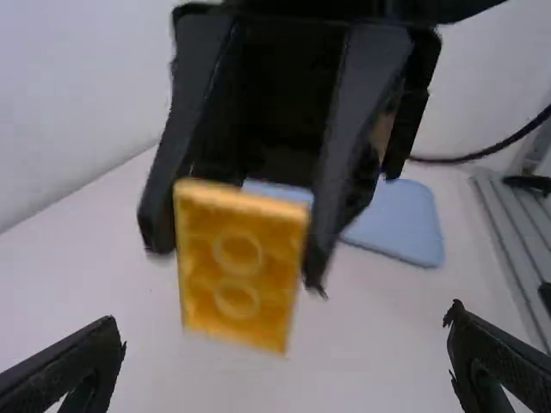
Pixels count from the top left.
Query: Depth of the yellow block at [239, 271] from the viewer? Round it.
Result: 0.08 m
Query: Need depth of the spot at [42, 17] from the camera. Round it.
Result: 0.42 m
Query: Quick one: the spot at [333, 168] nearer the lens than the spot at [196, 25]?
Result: Yes
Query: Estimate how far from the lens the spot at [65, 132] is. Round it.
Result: 0.50 m
